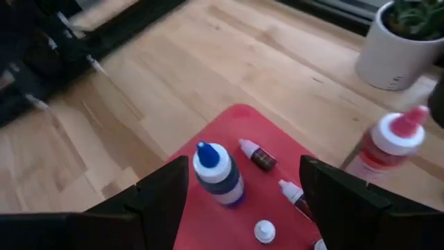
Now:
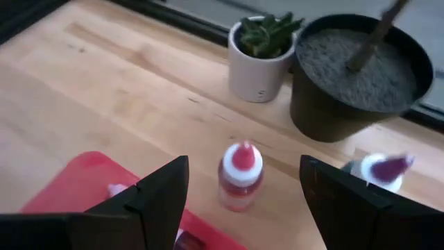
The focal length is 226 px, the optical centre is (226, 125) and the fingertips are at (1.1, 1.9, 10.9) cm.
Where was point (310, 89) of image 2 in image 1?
out of view
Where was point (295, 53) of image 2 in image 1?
out of view
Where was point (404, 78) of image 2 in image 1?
out of view
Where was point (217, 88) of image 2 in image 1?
[343, 72]
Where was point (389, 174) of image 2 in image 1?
out of view
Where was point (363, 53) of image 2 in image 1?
out of view
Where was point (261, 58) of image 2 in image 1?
[412, 39]
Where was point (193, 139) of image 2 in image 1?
[314, 116]
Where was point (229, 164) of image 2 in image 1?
[387, 129]
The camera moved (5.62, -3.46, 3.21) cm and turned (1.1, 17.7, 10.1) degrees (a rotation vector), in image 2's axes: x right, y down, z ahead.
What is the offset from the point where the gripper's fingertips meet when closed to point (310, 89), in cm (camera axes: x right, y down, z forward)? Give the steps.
Match in image 1: out of view, so can't triangulate
Depth by eye ≈ 19.5 cm
Right of the camera = (x − centre x) × depth / focal length = (310 − 226) × 19.5 / 226 = 7.2 cm
Down from the camera = (y − centre y) × depth / focal length = (89 − 125) × 19.5 / 226 = -3.1 cm
Offset = (right, down, depth) − fingertips = (7.2, -3.1, 19.5) − (1.1, 1.9, 10.9) = (6.1, -5.0, 8.6) cm
Would the fingertips close on that exact spot? no
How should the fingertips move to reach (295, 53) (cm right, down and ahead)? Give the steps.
Match in image 1: out of view, so can't triangulate
Depth by eye ≈ 20.4 cm
Right of the camera = (x − centre x) × depth / focal length = (295 − 226) × 20.4 / 226 = 6.2 cm
Down from the camera = (y − centre y) × depth / focal length = (53 − 125) × 20.4 / 226 = -6.5 cm
Offset = (right, down, depth) − fingertips = (6.2, -6.5, 20.4) − (1.1, 1.9, 10.9) = (5.1, -8.4, 9.5) cm
Would the fingertips close on that exact spot? no
